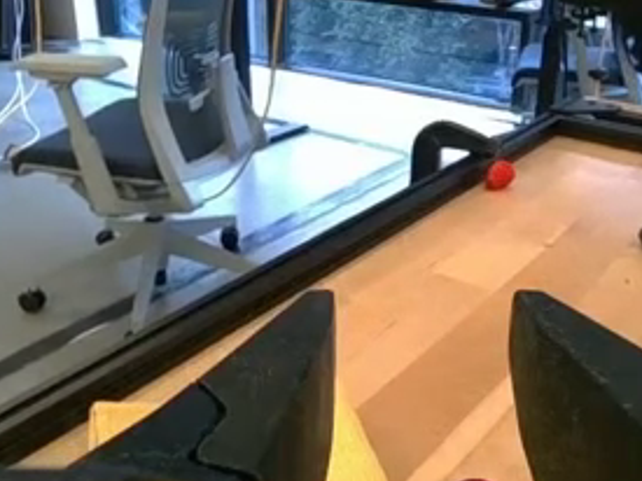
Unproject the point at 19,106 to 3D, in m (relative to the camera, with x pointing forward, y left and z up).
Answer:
(3.770, 1.492, 0.671)

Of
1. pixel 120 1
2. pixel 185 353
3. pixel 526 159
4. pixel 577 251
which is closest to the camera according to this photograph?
pixel 185 353

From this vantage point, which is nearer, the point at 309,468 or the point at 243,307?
the point at 309,468

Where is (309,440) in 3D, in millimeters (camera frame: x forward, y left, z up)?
(86, 1, -22)

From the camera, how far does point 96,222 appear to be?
8.656 ft

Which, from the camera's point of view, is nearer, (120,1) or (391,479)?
(391,479)

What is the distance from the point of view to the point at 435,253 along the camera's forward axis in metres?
0.55

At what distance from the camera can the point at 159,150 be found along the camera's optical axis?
1.73m

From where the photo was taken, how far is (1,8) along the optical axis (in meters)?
3.83

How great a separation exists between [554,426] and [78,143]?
177.2cm

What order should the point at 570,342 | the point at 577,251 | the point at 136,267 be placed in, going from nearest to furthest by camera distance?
the point at 570,342
the point at 577,251
the point at 136,267

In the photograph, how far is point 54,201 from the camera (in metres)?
2.80

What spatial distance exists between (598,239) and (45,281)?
199.1 cm

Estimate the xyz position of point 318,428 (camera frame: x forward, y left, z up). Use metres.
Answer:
(0.092, 0.000, -0.022)

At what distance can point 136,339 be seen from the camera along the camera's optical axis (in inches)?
17.02

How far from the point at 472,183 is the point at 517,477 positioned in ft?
1.19

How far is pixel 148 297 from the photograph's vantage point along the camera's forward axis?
2043 mm

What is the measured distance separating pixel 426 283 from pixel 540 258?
95mm

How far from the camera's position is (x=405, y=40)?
3828 millimetres

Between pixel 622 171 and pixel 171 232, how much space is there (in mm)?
1638

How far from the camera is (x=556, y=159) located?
2.422 feet

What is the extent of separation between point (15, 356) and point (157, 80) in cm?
79.2

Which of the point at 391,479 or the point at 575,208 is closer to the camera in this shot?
the point at 391,479
